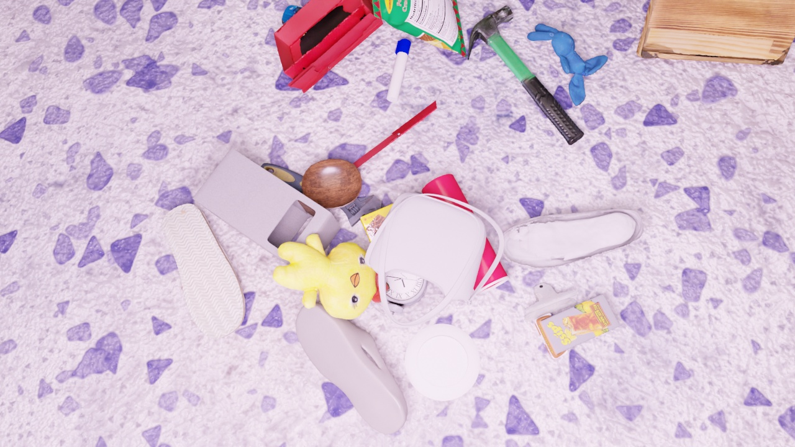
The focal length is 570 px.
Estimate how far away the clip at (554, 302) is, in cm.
102.7
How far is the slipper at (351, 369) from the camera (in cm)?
99.9
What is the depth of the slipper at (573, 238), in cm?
102.9
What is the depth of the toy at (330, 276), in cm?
97.6
